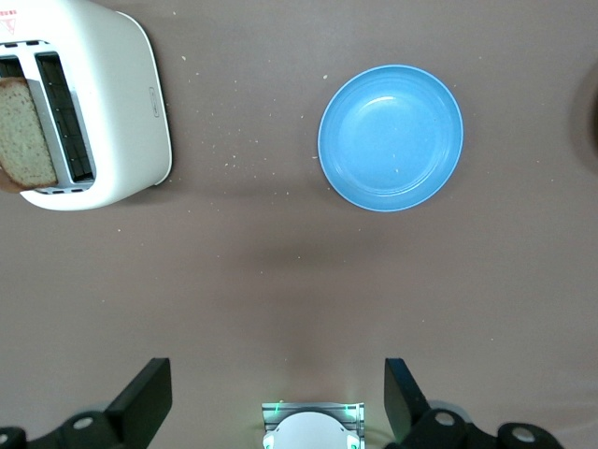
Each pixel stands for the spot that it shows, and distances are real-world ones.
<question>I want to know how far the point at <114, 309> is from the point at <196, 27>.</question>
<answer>It comes to 48.2 centimeters.</answer>
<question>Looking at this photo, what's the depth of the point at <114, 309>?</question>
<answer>The camera is 64.0 centimeters from the point at <114, 309>.</answer>
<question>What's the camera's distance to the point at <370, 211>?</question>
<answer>It's about 55.8 centimeters away.</answer>
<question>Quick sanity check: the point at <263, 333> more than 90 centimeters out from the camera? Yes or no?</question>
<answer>no</answer>
